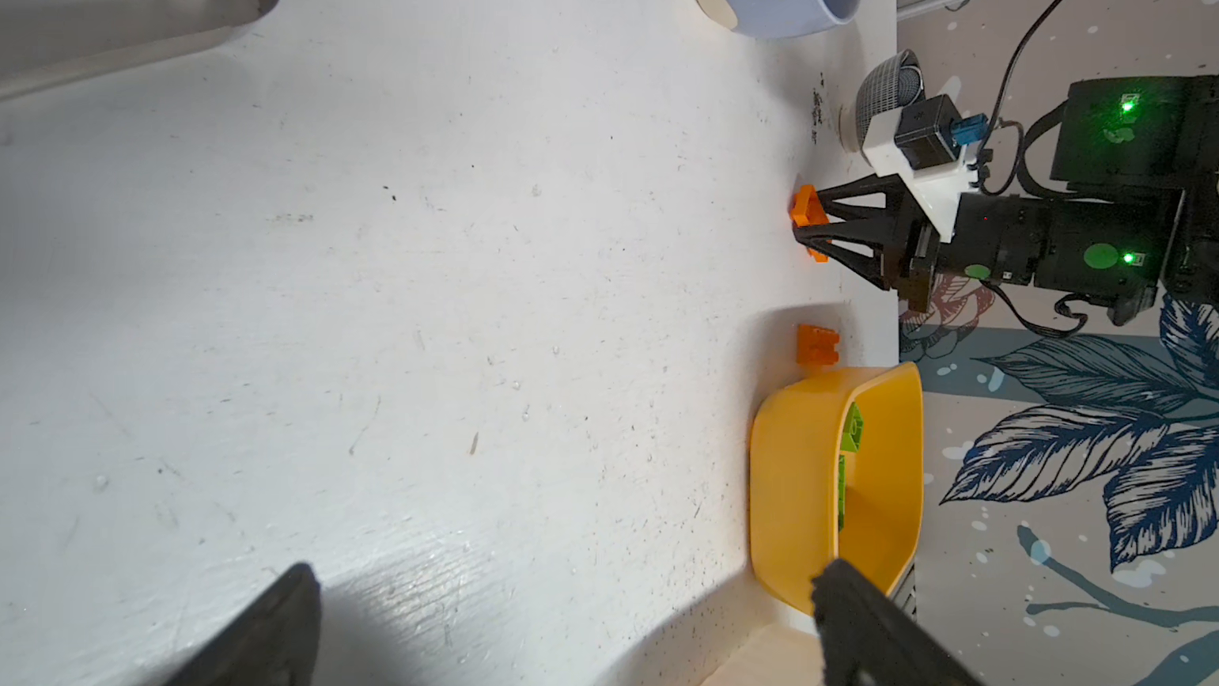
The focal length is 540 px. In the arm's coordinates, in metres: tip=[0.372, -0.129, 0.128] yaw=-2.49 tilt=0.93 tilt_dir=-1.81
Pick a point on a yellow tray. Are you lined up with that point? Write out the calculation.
Yellow tray: pixel (796, 475)
Spot straight below the gripper: (307, 467)
Error right in the image ≈ 0.298 m
Error up in the image ≈ -0.055 m
Image right, in the arm's axes = (cos(yaw), sin(yaw)) = (cos(-2.49), sin(-2.49)) = (-0.795, -0.606)
Image up, in the arm's axes = (-sin(yaw), cos(yaw)) = (0.606, -0.795)
Move = error right * image right + error up * image up = 0.298 * (-0.795, -0.606) + (-0.055) * (0.606, -0.795) = (-0.270, -0.137) m
New position = tip + move = (0.372, -0.129) + (-0.270, -0.137) = (0.102, -0.266) m
Distance to move = sqrt((-0.270)^2 + (-0.137)^2) = 0.303 m
Lined up (within 0.02 m)? 0.303 >= 0.02, so no
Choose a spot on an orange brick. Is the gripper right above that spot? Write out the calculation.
Orange brick: pixel (806, 209)
Spot straight below the gripper: (307, 467)
Error right in the image ≈ 0.383 m
Error up in the image ≈ 0.126 m
Image right, in the arm's axes = (cos(yaw), sin(yaw)) = (cos(-2.49), sin(-2.49)) = (-0.795, -0.606)
Image up, in the arm's axes = (-sin(yaw), cos(yaw)) = (0.606, -0.795)
Move = error right * image right + error up * image up = 0.383 * (-0.795, -0.606) + 0.126 * (0.606, -0.795) = (-0.228, -0.332) m
New position = tip + move = (0.372, -0.129) + (-0.228, -0.332) = (0.144, -0.461) m
Distance to move = sqrt((-0.228)^2 + (-0.332)^2) = 0.403 m
Lined up (within 0.02 m)? 0.403 >= 0.02, so no
